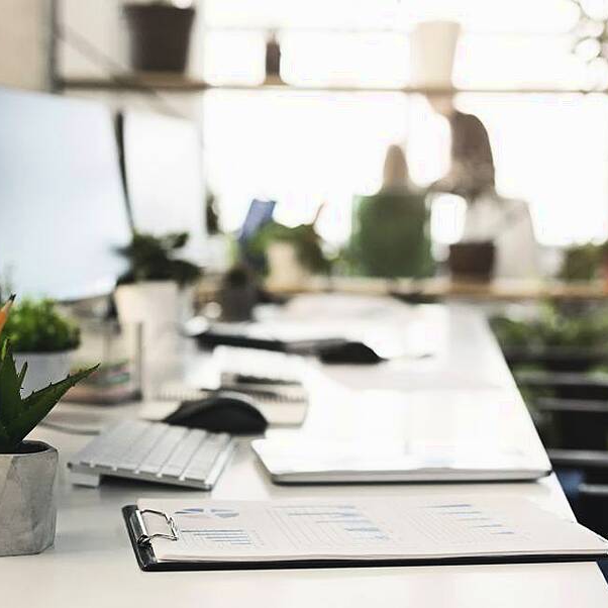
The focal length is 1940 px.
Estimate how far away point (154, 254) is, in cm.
234.2
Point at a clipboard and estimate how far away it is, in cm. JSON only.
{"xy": [172, 531], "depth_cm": 134.7}
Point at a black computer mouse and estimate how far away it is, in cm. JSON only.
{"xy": [220, 415], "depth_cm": 176.4}
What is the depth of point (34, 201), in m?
2.049
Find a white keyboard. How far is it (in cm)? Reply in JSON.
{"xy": [153, 456], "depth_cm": 158.2}
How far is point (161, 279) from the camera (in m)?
2.343
